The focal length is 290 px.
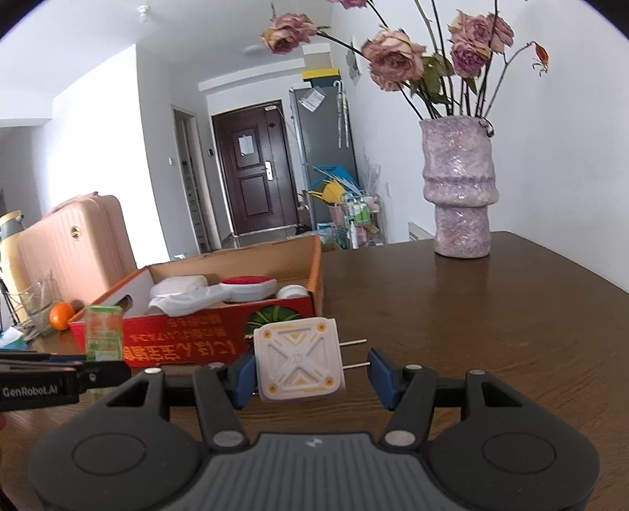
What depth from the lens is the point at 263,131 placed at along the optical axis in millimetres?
4198

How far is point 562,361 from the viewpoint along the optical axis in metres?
0.194

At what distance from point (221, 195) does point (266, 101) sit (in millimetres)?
1713

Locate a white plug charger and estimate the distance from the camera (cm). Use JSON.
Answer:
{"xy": [299, 360], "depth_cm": 12.7}

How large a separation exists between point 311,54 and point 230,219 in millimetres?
2958

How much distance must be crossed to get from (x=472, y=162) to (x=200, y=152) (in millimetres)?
4129

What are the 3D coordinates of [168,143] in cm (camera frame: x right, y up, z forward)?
(-168.7, 160.4, 275.2)

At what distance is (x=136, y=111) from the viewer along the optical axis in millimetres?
2075

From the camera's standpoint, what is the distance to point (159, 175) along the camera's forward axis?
2555 millimetres

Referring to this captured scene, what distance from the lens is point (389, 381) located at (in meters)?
0.096

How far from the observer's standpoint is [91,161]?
2196 millimetres

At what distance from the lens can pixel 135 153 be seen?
2.241 metres

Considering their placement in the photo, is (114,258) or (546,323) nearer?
(546,323)

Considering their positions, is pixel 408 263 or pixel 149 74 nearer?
pixel 408 263

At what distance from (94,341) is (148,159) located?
2.903 metres

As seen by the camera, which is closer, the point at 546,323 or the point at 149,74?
the point at 546,323

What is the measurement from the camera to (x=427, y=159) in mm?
447

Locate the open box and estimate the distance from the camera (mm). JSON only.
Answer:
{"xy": [197, 346], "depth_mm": 278}

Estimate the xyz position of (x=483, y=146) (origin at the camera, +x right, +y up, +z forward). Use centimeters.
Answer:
(26.7, 21.9, 37.4)
